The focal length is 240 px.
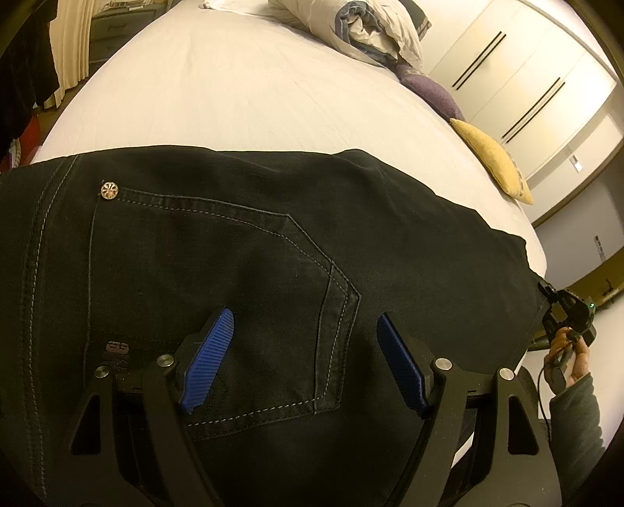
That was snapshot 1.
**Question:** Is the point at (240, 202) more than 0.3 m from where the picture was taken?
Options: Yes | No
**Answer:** No

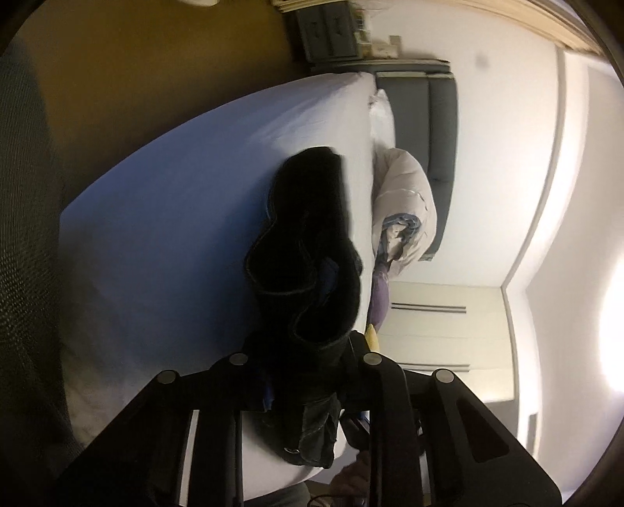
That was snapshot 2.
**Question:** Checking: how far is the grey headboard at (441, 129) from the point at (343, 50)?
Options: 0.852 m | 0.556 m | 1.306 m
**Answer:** 1.306 m

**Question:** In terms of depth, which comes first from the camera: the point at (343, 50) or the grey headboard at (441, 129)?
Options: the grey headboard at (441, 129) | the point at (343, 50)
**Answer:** the point at (343, 50)

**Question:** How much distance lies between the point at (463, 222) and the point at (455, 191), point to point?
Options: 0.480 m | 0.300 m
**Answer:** 0.480 m

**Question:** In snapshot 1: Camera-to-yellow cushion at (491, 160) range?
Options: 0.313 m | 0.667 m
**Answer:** 0.667 m

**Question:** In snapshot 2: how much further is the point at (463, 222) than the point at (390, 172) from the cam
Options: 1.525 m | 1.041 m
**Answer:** 1.041 m

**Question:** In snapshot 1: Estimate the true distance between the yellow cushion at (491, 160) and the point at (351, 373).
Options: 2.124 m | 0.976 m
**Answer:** 0.976 m

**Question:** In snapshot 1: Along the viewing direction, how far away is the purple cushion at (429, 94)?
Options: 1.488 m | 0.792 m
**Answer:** 0.792 m

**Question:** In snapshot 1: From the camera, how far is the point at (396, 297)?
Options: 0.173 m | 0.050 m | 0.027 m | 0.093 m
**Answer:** 0.173 m

